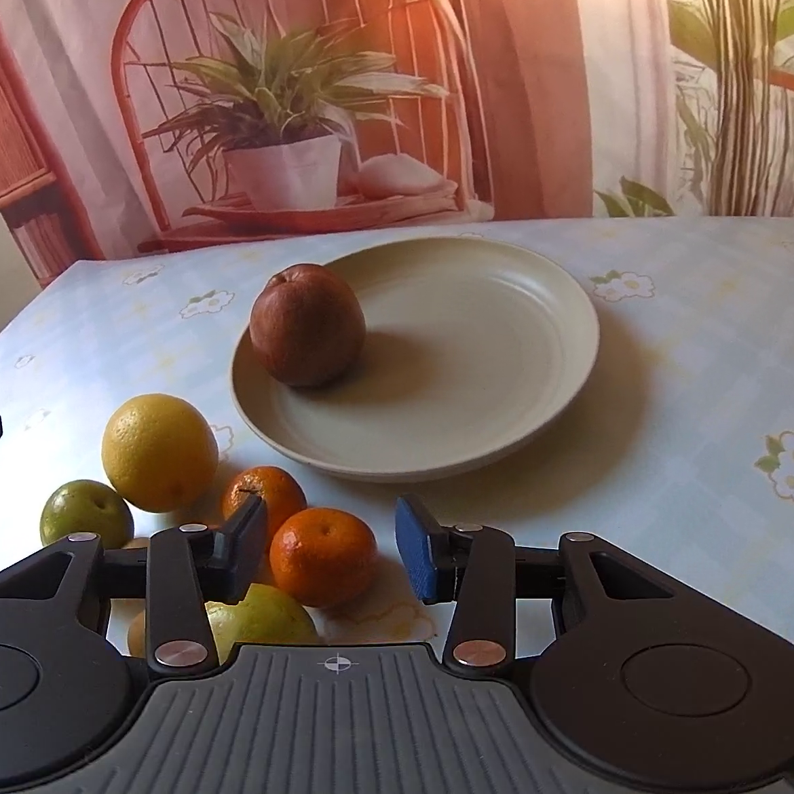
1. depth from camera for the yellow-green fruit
13.8 cm
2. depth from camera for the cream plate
25.2 cm
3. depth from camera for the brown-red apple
24.9 cm
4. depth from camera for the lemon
21.1 cm
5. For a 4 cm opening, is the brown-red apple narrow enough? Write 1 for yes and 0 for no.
0
